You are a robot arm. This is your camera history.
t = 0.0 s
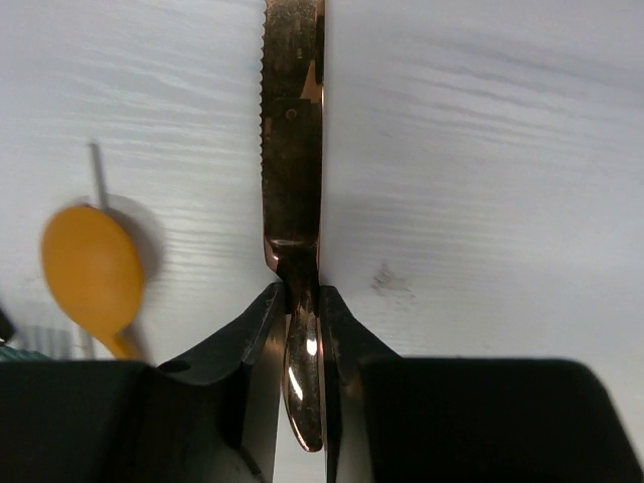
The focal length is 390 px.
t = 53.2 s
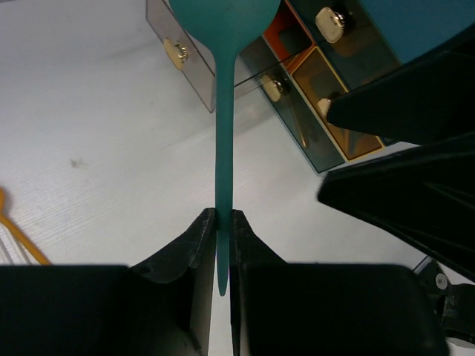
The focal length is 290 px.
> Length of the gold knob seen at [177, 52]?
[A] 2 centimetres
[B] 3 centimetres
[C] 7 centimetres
[B]
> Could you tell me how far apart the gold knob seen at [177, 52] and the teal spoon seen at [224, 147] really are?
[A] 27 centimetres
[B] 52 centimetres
[A]
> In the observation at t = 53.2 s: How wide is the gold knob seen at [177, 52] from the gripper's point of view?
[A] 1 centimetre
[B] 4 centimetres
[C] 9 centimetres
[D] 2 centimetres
[D]
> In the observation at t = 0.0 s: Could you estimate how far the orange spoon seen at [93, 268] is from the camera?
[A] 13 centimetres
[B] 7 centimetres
[A]
